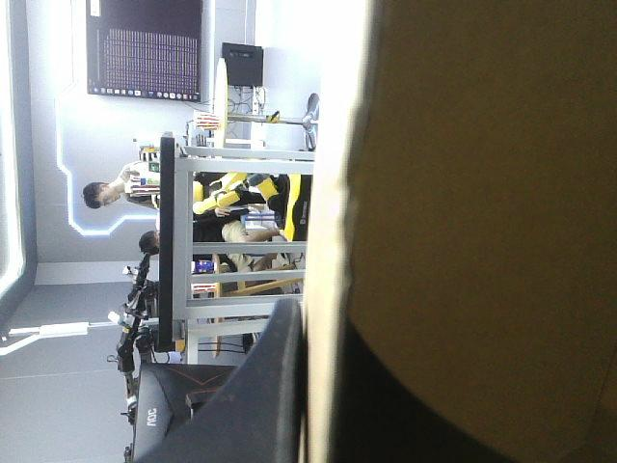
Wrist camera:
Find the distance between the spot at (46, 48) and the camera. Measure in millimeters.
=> The camera is 5139 mm from the spot at (46, 48).
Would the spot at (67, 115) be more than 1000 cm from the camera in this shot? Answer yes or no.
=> No.
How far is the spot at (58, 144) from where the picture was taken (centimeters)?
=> Estimated at 535.9 cm.
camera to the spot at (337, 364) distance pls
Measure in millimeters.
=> Its depth is about 84 mm.
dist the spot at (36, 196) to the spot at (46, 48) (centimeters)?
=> 161.6 cm
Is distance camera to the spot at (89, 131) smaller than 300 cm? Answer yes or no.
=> No.
